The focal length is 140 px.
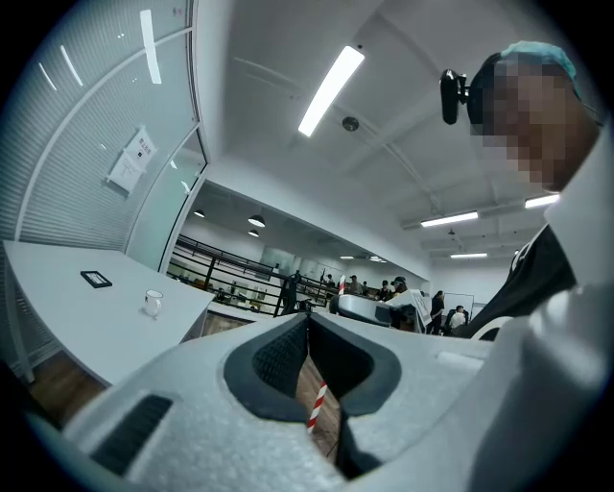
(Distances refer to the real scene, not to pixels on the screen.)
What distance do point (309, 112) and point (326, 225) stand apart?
6.807 feet

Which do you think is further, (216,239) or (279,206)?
(216,239)

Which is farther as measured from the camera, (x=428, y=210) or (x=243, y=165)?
(x=428, y=210)

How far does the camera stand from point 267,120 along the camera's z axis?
7.274 ft

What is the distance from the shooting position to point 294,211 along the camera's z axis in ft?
9.075

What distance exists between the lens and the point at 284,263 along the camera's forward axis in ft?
16.271

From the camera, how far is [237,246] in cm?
496.9

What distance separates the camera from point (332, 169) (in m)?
3.249

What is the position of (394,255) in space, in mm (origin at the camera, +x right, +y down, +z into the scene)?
(2643, 348, 3995)

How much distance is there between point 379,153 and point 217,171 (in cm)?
308.2

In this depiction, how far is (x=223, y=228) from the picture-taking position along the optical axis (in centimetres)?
480.6

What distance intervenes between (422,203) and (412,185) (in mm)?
718

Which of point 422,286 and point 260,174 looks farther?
point 422,286

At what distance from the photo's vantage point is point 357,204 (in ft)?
11.461

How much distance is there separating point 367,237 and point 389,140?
2.251 meters

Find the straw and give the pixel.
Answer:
[316,407]

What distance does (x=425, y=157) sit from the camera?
6.634 feet

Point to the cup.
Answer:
(153, 303)

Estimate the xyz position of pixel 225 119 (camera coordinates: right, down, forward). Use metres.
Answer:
(-1.271, -1.936, 1.664)
